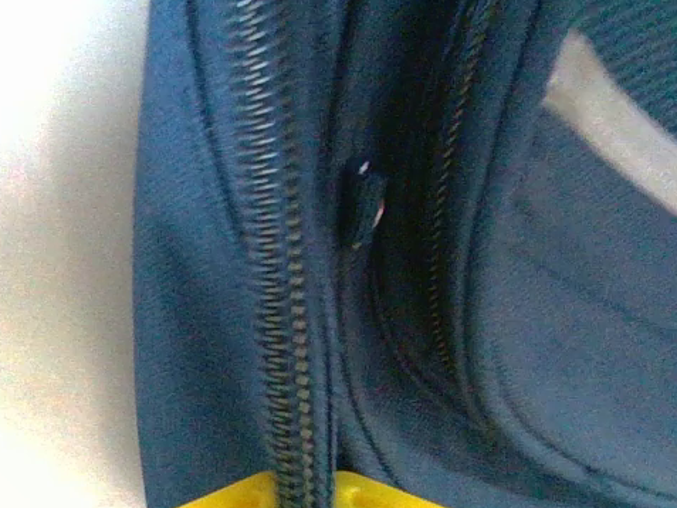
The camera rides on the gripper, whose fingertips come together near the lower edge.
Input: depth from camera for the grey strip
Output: 0.110 meters
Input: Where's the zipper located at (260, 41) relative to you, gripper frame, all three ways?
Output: left by 0.005 meters, then up by 0.070 meters, then back by 0.004 meters
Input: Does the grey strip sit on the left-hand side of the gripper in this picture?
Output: no
